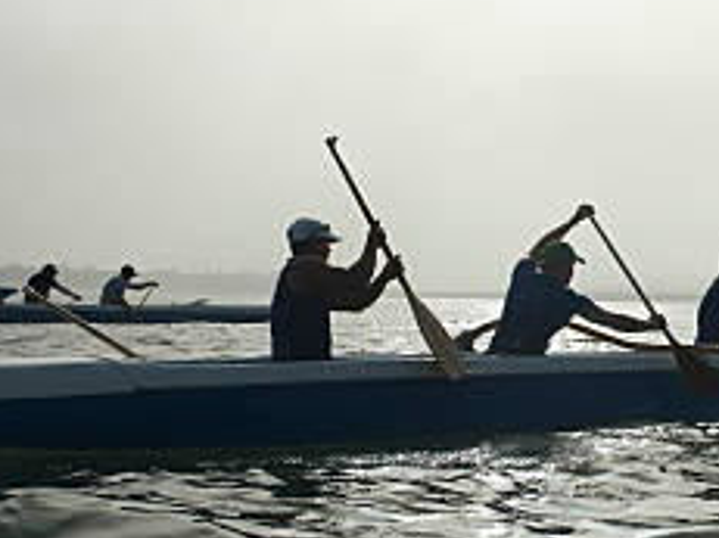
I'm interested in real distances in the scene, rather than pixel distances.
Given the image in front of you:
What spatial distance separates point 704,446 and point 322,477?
3540mm

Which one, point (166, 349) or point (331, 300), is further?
point (166, 349)

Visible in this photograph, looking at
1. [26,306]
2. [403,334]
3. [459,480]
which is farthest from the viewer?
[403,334]

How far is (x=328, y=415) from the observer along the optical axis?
27.8 ft

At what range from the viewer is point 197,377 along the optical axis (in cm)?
817

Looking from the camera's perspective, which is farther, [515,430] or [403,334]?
[403,334]

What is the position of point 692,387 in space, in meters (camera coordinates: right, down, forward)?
(3.38, 1.21, 9.61)

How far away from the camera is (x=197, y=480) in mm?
7340

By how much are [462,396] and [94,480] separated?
3169mm

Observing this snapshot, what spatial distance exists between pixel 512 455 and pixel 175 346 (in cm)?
1779

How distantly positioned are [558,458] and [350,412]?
1.82m

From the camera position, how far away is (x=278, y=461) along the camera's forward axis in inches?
318

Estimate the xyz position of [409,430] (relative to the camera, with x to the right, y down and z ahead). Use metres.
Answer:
(0.46, 1.44, 8.71)

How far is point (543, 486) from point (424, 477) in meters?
0.92

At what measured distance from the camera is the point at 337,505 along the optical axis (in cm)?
642

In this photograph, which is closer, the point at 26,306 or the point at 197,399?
the point at 197,399

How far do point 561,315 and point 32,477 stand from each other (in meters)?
5.05

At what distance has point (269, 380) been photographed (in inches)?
326

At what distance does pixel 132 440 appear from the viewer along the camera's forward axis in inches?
322

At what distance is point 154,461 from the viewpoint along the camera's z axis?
26.4ft

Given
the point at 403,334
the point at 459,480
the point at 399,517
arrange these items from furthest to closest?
the point at 403,334 > the point at 459,480 > the point at 399,517

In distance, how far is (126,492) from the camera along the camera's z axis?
6.90 metres

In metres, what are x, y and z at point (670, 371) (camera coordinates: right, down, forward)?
(3.14, 1.05, 9.58)
